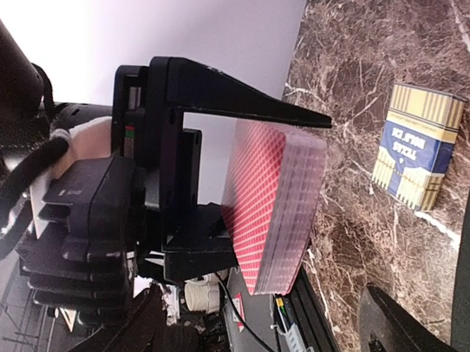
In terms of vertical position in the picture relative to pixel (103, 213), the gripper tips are further down.
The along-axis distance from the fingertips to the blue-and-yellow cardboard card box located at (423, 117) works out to 13.0cm.
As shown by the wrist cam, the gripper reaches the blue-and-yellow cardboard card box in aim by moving up.
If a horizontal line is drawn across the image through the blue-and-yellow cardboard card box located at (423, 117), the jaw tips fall below it.
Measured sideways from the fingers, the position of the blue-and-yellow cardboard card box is 12.1cm right.
